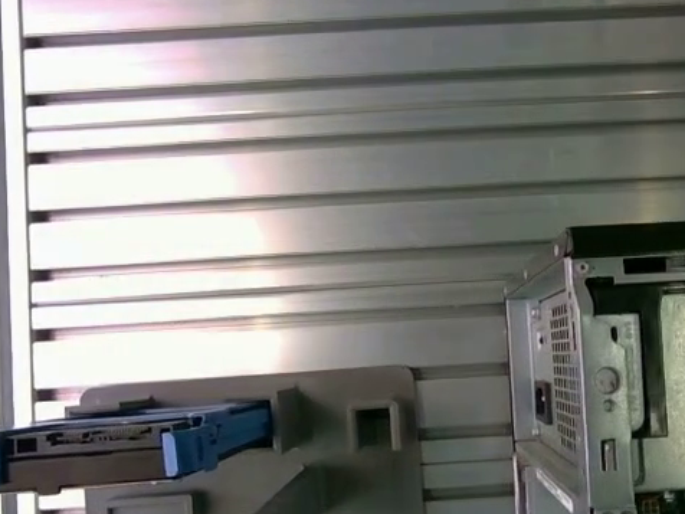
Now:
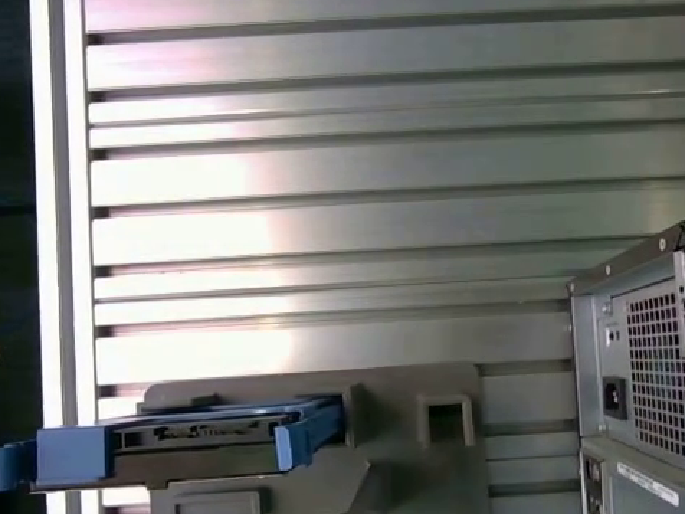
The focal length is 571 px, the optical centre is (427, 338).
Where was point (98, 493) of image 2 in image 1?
[33, 496]
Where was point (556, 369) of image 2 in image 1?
[495, 372]
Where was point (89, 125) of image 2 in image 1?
[27, 129]
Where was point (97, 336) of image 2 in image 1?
[34, 339]
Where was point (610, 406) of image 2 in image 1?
[540, 411]
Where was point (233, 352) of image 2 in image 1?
[170, 355]
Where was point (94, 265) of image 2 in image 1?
[31, 269]
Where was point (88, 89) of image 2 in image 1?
[25, 93]
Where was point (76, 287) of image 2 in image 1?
[13, 291]
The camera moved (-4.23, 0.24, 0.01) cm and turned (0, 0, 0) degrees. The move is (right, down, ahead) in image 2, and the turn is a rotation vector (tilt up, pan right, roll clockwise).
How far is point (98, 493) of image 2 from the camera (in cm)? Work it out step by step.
In image 1: (33, 496)
Lens distortion: small
Corrected for the turn = (33, 496) rotated by (0, 0, 0) degrees = (33, 496)
Shift in x = 33 - 98 = -65 px
Pixels from centre = 33 - 427 = -394 px
Depth = (focal length * move right - pixels from centre * move ahead) / shift = (571 * (-4.23) - (-394) * 0.01) / (-65) = (-2415.33 - (-3.94)) / (-65) = -2411.39 / (-65) = 37.1 cm
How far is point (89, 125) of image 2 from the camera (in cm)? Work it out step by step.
In image 1: (27, 129)
Lens distortion: too large to triangulate
Depth by eye ≈ 38.0 cm
